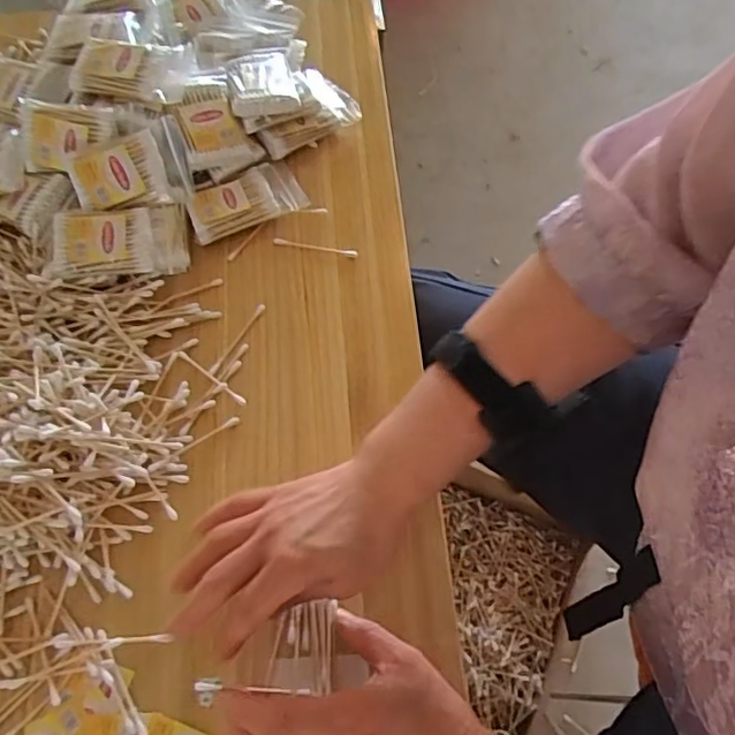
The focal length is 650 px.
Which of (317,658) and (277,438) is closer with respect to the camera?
(317,658)

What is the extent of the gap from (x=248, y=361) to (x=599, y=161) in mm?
289

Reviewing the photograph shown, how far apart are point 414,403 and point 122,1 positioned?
18.77 inches

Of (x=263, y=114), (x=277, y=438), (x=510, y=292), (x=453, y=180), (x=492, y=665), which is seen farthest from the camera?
(x=453, y=180)

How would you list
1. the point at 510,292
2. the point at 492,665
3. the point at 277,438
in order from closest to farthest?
the point at 510,292 → the point at 277,438 → the point at 492,665

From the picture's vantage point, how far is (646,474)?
0.308m

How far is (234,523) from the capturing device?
40.0 centimetres

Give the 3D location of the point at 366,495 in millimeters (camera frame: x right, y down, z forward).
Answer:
(0, 74, 373)

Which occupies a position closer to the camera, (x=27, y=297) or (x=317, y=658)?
(x=317, y=658)

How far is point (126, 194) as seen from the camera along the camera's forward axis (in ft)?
1.714

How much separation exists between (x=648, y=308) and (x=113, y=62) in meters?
0.457

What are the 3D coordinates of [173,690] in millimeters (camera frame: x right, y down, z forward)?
(-122, 202, 408)

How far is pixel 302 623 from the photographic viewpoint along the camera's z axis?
1.387 feet

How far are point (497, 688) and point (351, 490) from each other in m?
0.576

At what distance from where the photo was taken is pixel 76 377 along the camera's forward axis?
46.2 cm

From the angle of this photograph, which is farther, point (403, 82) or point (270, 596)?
point (403, 82)

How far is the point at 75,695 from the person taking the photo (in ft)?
1.331

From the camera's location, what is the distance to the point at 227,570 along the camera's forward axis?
38.2cm

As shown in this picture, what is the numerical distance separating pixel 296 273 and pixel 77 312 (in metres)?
0.173

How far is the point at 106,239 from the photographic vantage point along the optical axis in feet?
1.663

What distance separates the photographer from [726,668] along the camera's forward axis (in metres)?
0.243

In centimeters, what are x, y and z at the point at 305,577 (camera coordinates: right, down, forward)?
(-3.5, 11.8, 36.6)

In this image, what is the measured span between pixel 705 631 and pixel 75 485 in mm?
376
